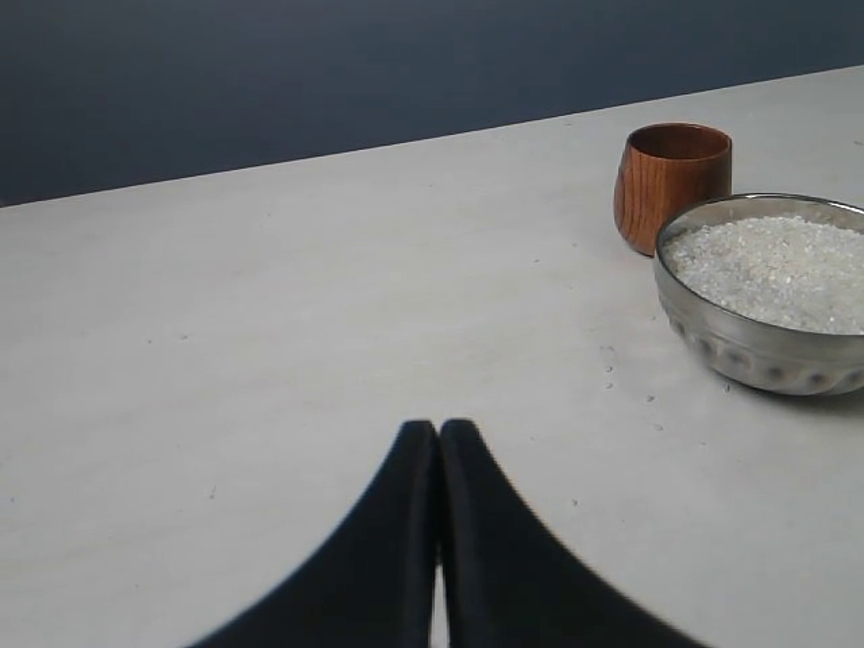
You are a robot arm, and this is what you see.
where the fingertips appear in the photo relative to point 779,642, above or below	Above
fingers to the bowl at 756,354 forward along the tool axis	18.6 centimeters
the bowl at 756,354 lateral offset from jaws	Right 15.3 centimeters
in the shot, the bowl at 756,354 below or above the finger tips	Above
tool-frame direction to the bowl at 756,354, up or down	Down
